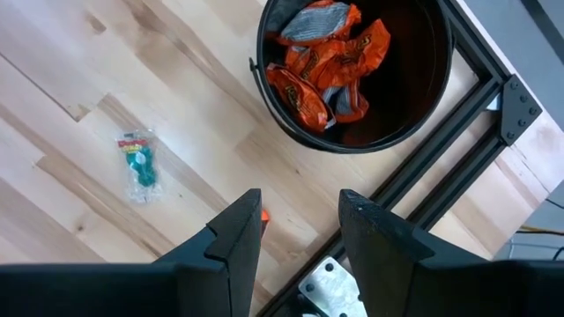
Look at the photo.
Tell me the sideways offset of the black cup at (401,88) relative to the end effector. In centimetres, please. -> right 10.0 cm
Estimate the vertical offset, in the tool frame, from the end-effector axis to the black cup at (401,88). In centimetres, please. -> up 2.3 cm
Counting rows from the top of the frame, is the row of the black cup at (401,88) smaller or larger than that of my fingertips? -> smaller
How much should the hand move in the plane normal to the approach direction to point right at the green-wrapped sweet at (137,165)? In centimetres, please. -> left 15.4 cm, then down 5.3 cm
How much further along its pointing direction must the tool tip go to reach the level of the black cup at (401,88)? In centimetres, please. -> 17.0 cm
